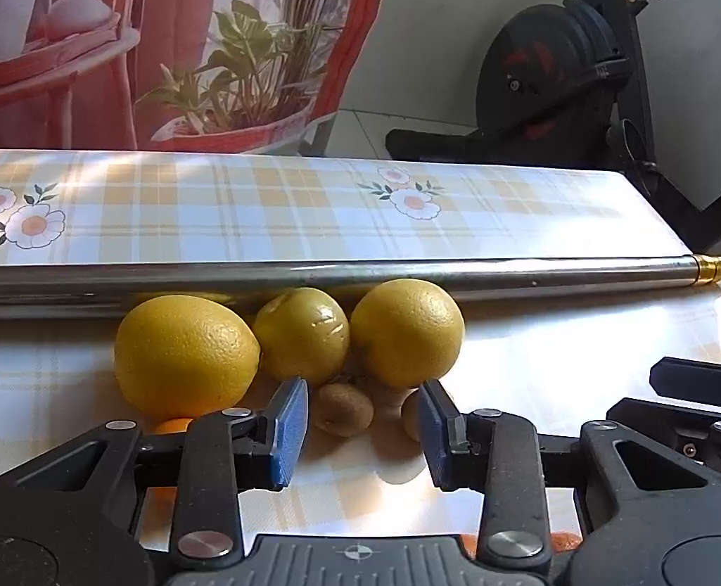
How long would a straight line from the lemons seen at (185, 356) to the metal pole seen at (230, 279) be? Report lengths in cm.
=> It comes to 6.4 cm.
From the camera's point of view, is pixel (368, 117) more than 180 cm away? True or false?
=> False
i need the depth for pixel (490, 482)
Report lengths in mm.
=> Somewhere near 79 mm.
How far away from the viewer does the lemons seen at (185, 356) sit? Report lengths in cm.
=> Maybe 19.8 cm.
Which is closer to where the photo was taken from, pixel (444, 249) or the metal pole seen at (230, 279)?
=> The metal pole seen at (230, 279) is the nearer one.
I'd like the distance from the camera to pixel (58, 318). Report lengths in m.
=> I'd estimate 0.234 m.
